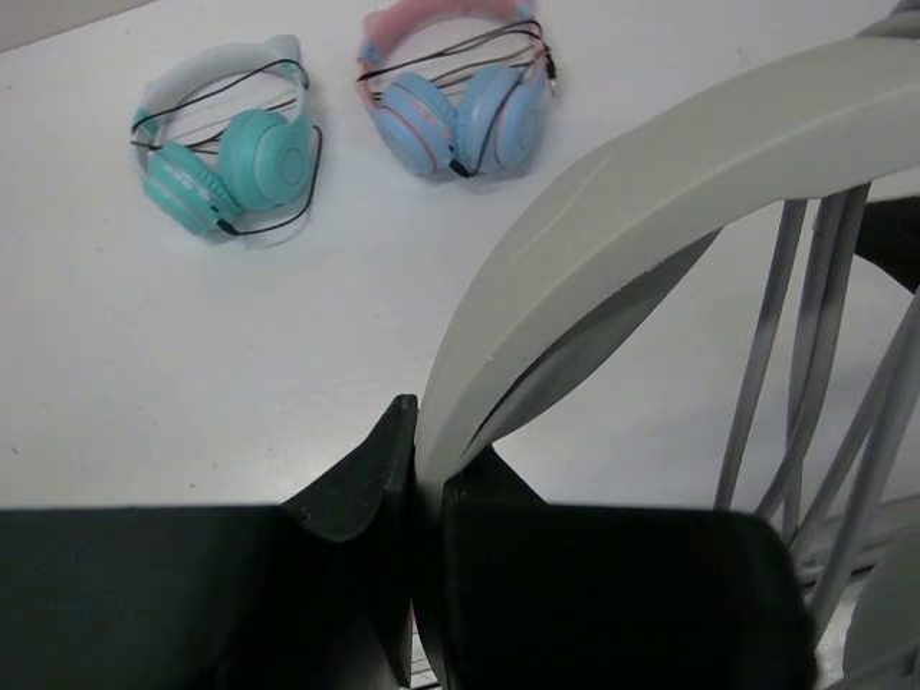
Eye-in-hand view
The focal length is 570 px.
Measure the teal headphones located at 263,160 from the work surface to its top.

7.6 cm

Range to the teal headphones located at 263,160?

47.8 cm

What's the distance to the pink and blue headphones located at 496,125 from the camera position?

45.9 cm

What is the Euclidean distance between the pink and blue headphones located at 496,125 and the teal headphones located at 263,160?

19.9 cm

